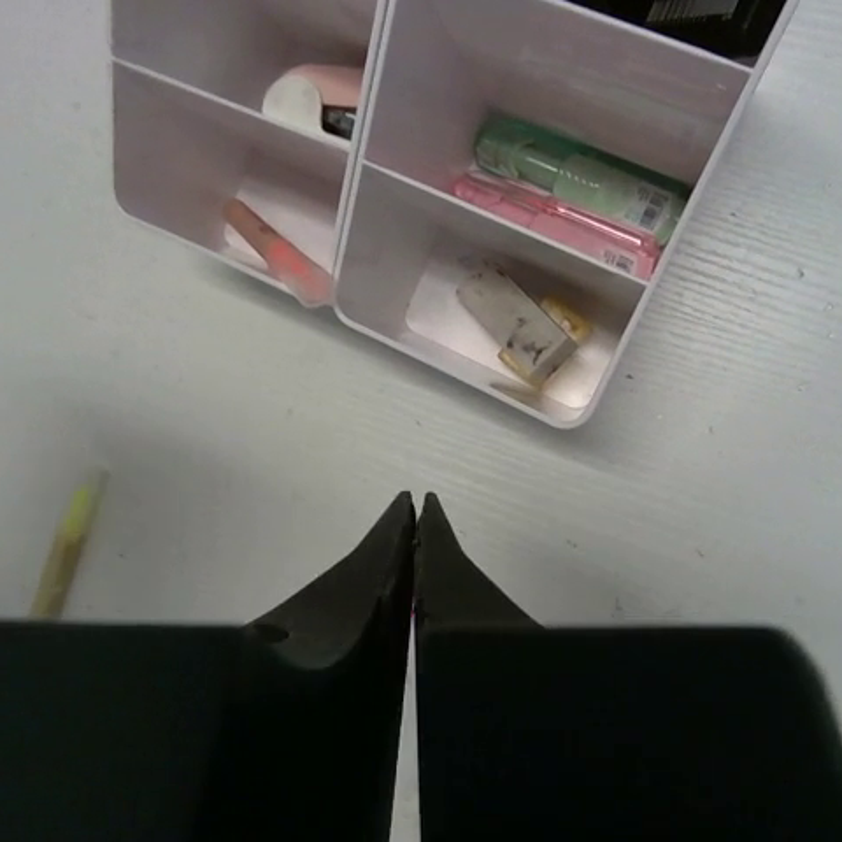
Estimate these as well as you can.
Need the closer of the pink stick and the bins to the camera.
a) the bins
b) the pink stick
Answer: a)
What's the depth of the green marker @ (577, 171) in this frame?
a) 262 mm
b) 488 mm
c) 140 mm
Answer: a)
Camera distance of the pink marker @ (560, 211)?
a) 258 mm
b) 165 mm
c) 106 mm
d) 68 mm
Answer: a)
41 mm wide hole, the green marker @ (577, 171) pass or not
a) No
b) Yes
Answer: b)
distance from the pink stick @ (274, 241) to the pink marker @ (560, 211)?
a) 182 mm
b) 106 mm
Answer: b)
